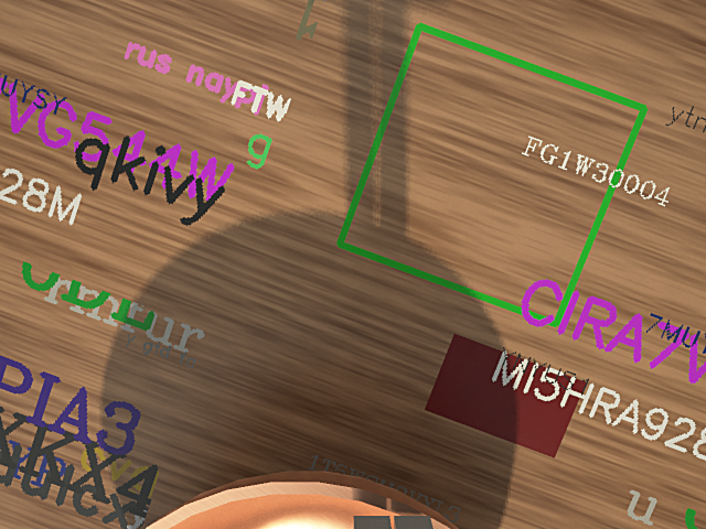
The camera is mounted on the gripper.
### How far does the camera sit from point x=685, y=513? Round it. Say it as you would aloud.
twenty centimetres

### How far does the camera sit from point x=650, y=434? Round it. Say it as you would aloud.
twenty centimetres

### How far does the camera sit from point x=341, y=258? Round it. Say it as you would aloud.
twenty centimetres

### How far does the camera sit from point x=118, y=417? Round it. Say it as you would aloud.
twenty centimetres

### How far does the camera sit from point x=664, y=263? Round it. Say it as you would aloud.
nineteen centimetres

### How far does the camera sit from point x=55, y=99? Round it. Say it as you would aloud.
nineteen centimetres

